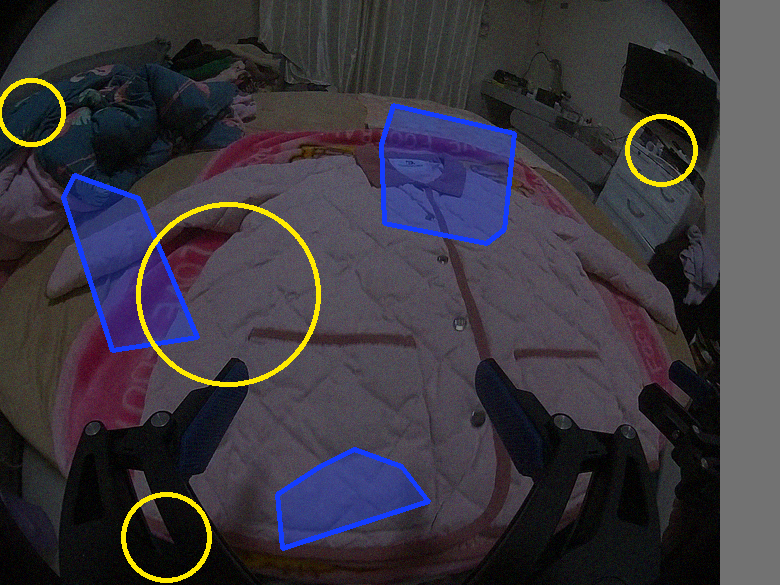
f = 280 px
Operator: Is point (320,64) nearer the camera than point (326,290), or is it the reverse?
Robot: Point (326,290)
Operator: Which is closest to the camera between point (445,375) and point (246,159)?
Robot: Point (445,375)
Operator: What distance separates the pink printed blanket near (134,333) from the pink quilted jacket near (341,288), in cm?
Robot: 24.9 centimetres
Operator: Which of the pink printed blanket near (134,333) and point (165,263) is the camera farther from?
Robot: Point (165,263)
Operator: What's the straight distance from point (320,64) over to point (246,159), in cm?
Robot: 234.5 centimetres
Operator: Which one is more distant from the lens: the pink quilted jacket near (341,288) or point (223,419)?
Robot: The pink quilted jacket near (341,288)
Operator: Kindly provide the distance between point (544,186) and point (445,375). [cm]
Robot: 71.1 centimetres
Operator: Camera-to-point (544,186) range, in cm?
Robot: 62.6 centimetres
